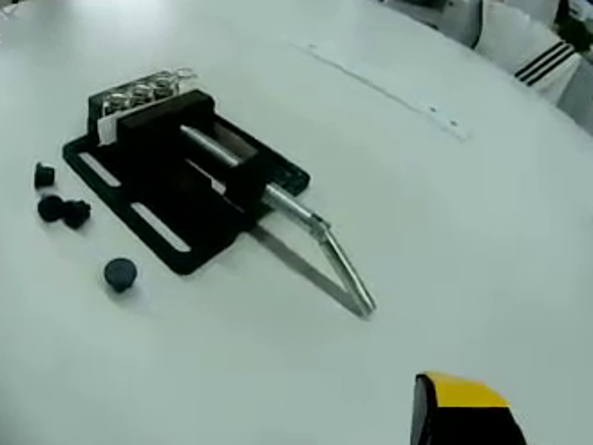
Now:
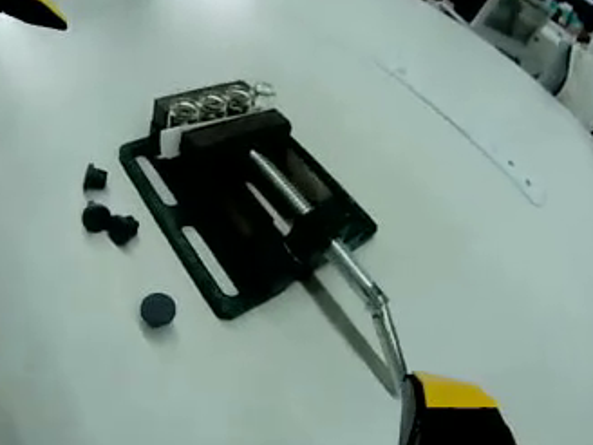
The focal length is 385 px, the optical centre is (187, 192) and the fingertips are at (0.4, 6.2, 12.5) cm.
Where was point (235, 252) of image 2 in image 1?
[182, 216]
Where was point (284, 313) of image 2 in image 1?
[237, 260]
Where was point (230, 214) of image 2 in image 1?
[171, 181]
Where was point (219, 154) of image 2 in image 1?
[153, 133]
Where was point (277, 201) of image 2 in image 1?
[211, 164]
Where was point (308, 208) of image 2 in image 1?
[238, 161]
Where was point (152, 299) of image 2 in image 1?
[113, 264]
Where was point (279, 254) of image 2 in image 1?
[222, 209]
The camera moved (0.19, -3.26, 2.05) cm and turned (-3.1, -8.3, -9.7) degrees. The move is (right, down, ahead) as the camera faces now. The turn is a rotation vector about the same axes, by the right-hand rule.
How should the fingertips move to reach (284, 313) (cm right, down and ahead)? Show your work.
In image 1: (237, 260)
Lens distortion: too large to triangulate
Depth: about 21.1 cm
Right of the camera: about 5.7 cm
Down from the camera: about 7.0 cm
Offset = (right, down, depth) - fingertips = (5.7, 7.0, 21.1) - (0.4, 6.2, 12.5) = (5.3, 0.8, 8.6) cm
Would closing now pinch that exact spot? no
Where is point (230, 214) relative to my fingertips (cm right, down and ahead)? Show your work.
In image 1: (171, 181)
Lens distortion: small
Without the rotation = (171, 181) rotated by (3.1, 8.3, 9.7) degrees = (231, 162)
Shift in y = 162 - 214 = -52 px
Pixels from centre = 162 - 192 = -30 px
Depth = (focal length * move down - pixels from centre * move ahead) / shift = (385 * (-3.26) - (-30) * 2.05) / (-52) = (-1255.1 - (-61.5)) / (-52) = -1193.6 / (-52) = 23.0 cm
Right of the camera = (x - centre x) * depth / focal length = (230 - 187) * 23.0 / 385 = 2.6 cm
Down from the camera = (y - centre y) * depth / focal length = (214 - 192) * 23.0 / 385 = 1.3 cm
Offset = (right, down, depth) - fingertips = (2.6, 1.3, 23.0) - (0.4, 6.2, 12.5) = (2.2, -4.9, 10.5) cm
Would closing now pinch that exact spot? no
